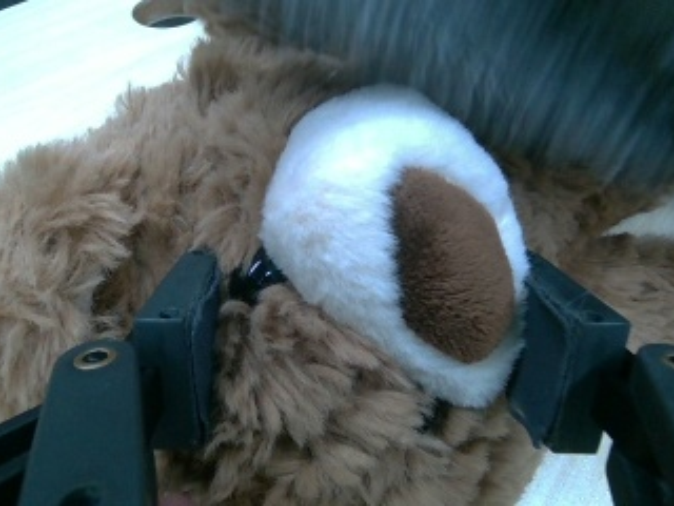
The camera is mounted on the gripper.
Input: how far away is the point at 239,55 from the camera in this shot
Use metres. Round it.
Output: about 0.12 m
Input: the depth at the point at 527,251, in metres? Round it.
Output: about 0.10 m
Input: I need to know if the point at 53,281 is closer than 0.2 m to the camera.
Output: yes
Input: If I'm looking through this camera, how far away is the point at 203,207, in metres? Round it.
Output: about 0.10 m
